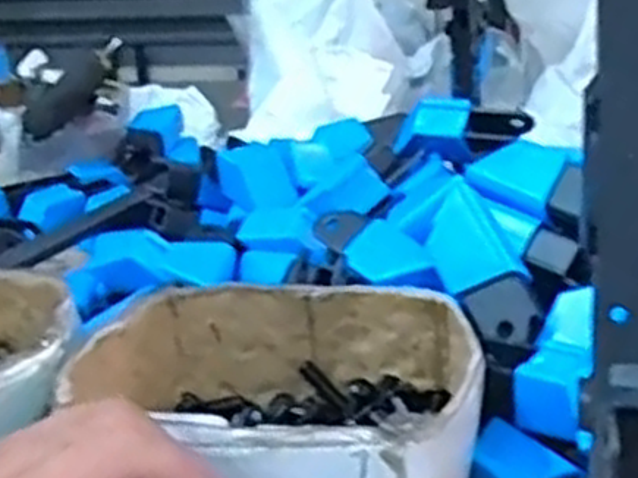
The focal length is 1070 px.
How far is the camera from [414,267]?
0.526 m

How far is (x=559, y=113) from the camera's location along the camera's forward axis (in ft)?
8.319

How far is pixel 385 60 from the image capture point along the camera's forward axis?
2349mm

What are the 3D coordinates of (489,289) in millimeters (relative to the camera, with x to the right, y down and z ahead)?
(82, 24, 521)

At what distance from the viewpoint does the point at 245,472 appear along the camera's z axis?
37.3 centimetres

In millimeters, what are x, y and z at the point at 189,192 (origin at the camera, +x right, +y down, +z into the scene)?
(-85, -31, 703)

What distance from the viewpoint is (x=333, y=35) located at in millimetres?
2384

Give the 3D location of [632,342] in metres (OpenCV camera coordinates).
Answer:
(0.076, 0.025, 0.262)

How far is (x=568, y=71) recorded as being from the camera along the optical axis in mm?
2495

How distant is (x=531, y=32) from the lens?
2.669 metres

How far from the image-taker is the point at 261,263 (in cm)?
60.3

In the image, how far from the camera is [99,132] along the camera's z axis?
0.853 meters
